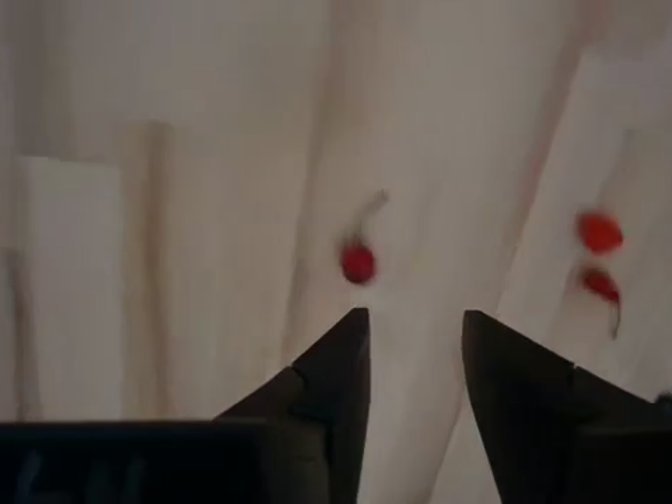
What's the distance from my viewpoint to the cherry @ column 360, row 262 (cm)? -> about 25.6 cm
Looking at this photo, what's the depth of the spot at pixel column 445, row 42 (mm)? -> about 230 mm
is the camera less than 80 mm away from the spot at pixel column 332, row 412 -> yes
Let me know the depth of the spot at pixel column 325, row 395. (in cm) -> about 6.5 cm
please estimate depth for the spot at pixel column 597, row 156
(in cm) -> about 26.5 cm
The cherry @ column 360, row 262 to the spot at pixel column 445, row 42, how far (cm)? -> about 12.4 cm
